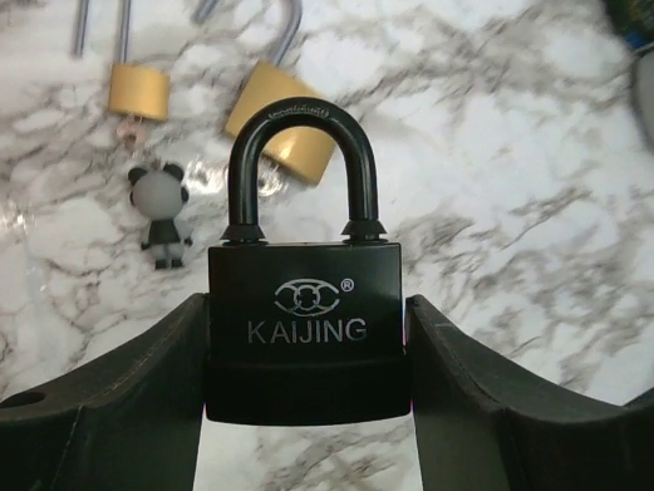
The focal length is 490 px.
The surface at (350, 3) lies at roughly 33.3 cm from the camera.
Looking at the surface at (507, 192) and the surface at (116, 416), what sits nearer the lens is the surface at (116, 416).
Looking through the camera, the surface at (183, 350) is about 11.0 cm away.
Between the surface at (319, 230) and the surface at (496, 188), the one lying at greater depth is the surface at (496, 188).
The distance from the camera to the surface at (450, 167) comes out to 37.0 cm.
